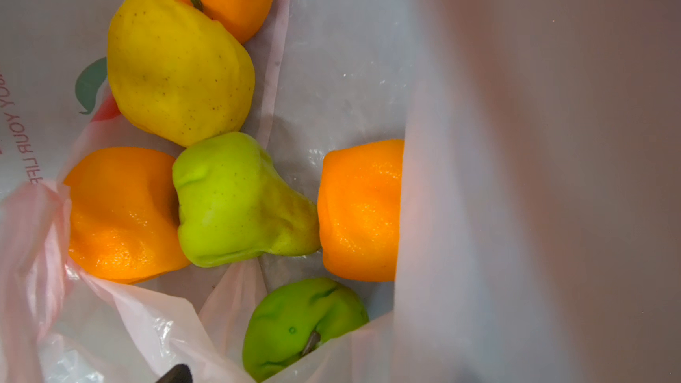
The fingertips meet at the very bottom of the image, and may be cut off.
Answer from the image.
Q: my fingertips and the yellow fruit at column 179, row 65: how far apart? Give it in cm. Digits only.
A: 14.5
Q: Guess how far the green fruit at column 313, row 309 is from the lens. Give it in cm. Digits only.
A: 12.3
